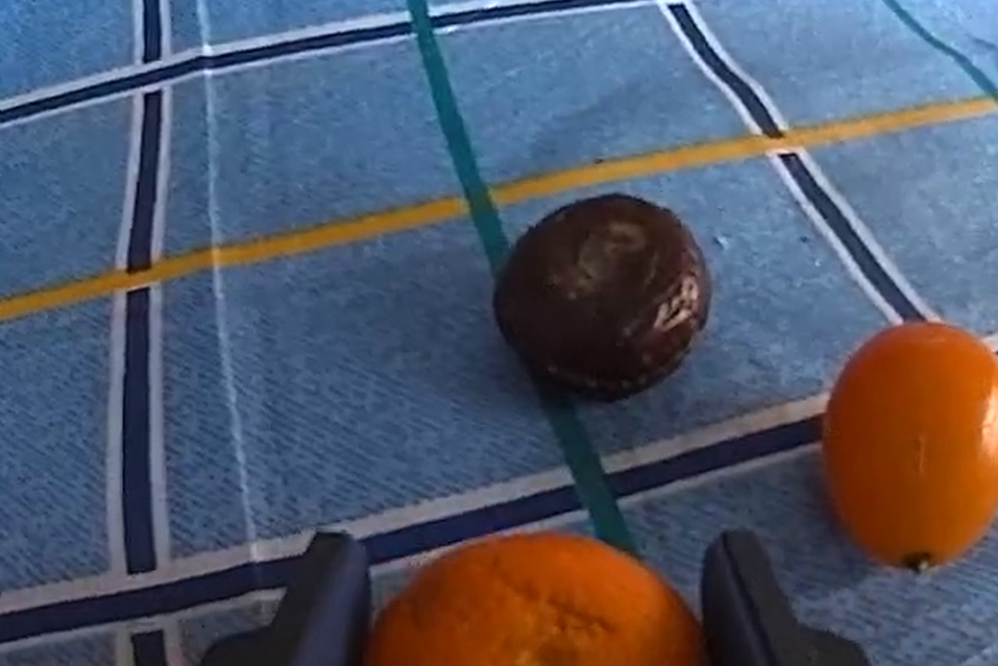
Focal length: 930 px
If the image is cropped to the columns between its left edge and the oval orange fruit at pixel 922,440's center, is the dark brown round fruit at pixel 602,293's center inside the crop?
Yes
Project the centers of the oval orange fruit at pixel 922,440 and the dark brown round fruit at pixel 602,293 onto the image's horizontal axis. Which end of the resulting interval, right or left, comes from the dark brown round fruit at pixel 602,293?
Left
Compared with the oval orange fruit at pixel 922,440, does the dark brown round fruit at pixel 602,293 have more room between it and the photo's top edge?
No
